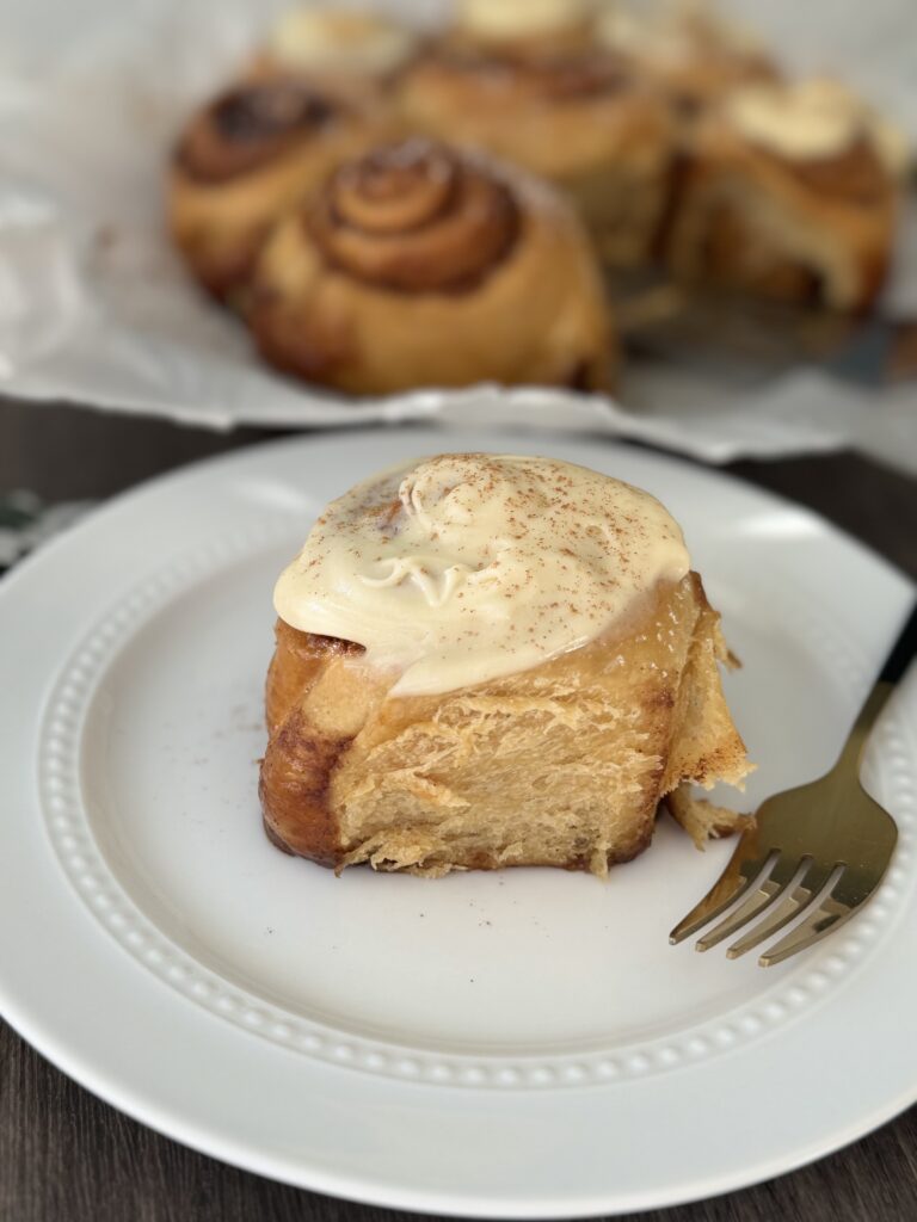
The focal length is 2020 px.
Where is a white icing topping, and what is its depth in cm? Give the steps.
Position in the image: (475, 567)
Edge pixels: (274, 593), (681, 538)
Apparent span = √((681 − 274)² + (593 − 538)²) = 411 px
Physical span ≈ 7.3 cm
Distance = focal length × physical span ÷ apparent span = 2020 × 7.3 ÷ 411 = 35.9 cm
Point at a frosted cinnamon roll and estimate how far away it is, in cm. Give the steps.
Position in the image: (492, 673)
Edge pixels: (268, 707), (722, 645)
Apparent span = √((722 − 268)² + (707 − 645)²) = 458 px
Physical span ≈ 8.3 cm
Distance = focal length × physical span ÷ apparent span = 2020 × 8.3 ÷ 458 = 36.6 cm
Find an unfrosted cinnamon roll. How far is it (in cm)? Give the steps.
Position in the image: (430, 281)
Edge pixels: (257, 270), (602, 290)
Apparent span = √((602 − 257)² + (290 − 270)²) = 346 px
Physical span ≈ 8.9 cm
Distance = focal length × physical span ÷ apparent span = 2020 × 8.9 ÷ 346 = 52.0 cm
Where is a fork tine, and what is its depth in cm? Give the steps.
Position in the image: (785, 908)
Edge pixels: (730, 958), (831, 865)
Apparent span = √((831 − 730)² + (958 − 865)²) = 137 px
Physical span ≈ 2.4 cm
Distance = focal length × physical span ÷ apparent span = 2020 × 2.4 ÷ 137 = 35.4 cm
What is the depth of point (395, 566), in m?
0.36
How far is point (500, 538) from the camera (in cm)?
36.2
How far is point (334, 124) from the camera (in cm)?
57.0
